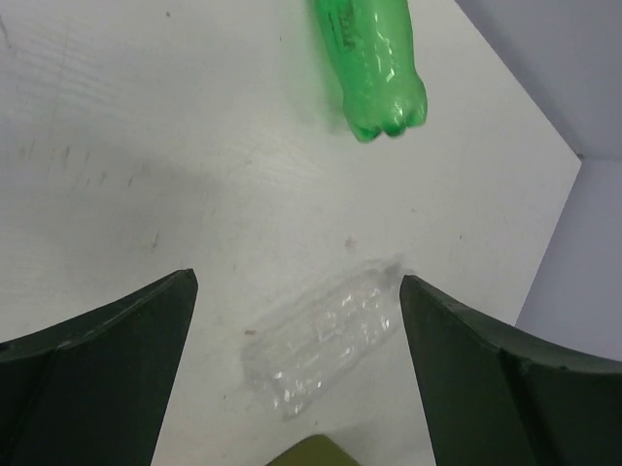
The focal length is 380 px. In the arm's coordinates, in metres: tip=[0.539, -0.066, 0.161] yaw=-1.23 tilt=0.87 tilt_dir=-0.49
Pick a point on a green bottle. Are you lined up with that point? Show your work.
Green bottle: at (365, 33)
Spot straight below the gripper: (163, 208)
Error right in the image ≈ 0.128 m
Error up in the image ≈ 0.109 m
Image right, in the arm's axes = (cos(yaw), sin(yaw)) = (cos(-1.23), sin(-1.23)) = (0.334, -0.942)
Image up, in the arm's axes = (-sin(yaw), cos(yaw)) = (0.942, 0.334)
Move = error right * image right + error up * image up = 0.128 * (0.334, -0.942) + 0.109 * (0.942, 0.334) = (0.145, -0.084) m
New position = tip + move = (0.539, -0.066) + (0.145, -0.084) = (0.684, -0.150) m
Distance to move = sqrt(0.145^2 + (-0.084)^2) = 0.168 m
Lined up (within 0.02 m)? 0.168 >= 0.02, so no
